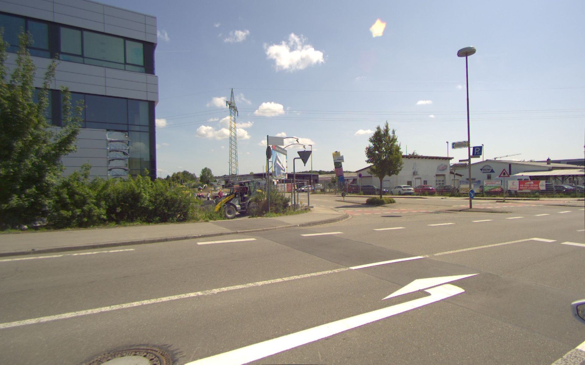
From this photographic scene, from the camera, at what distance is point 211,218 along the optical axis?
11.0 meters

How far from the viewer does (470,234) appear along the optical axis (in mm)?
9001

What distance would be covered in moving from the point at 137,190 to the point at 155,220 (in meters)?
1.13

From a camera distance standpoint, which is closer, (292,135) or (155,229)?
(155,229)

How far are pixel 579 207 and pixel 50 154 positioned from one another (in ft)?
85.7

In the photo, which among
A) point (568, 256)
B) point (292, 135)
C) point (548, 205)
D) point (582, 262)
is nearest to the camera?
point (582, 262)

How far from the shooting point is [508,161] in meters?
59.7

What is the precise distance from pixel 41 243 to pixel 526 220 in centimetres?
1641

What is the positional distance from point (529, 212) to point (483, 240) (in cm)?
1124

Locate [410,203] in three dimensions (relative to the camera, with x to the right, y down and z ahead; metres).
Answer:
(9.44, 1.47, 24.50)

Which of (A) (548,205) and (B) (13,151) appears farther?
(A) (548,205)

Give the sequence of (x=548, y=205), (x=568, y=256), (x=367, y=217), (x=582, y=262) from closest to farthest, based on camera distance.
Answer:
(x=582, y=262), (x=568, y=256), (x=367, y=217), (x=548, y=205)

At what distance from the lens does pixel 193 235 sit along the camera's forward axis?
25.9ft

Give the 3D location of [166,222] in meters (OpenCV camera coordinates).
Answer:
(-4.15, 1.18, 9.70)

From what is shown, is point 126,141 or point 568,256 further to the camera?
point 126,141

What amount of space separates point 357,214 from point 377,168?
1186cm

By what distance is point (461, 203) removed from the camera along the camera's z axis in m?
22.2

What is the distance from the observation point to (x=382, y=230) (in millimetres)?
9514

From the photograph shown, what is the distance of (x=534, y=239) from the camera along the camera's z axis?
818 centimetres

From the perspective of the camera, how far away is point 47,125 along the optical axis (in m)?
9.31

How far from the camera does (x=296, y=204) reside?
18552 millimetres

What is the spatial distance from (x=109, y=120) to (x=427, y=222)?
21883 millimetres

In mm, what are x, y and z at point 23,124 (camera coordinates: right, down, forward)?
(-7346, -1578, 8136)
